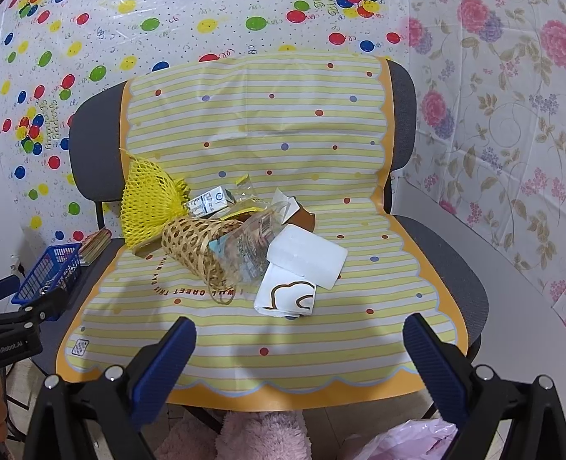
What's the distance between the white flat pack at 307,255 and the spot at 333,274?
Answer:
About 43 mm.
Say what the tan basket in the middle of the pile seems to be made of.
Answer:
Woven bamboo or wicker
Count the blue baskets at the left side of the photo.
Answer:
One
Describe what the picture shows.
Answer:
A pile of assorted items, including a yellow net, a woven basket and white packs, sits on a surface covered with a yellow striped cloth, with dotted and floral sheets behind.
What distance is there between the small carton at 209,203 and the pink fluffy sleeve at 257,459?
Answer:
Close to 414 mm.
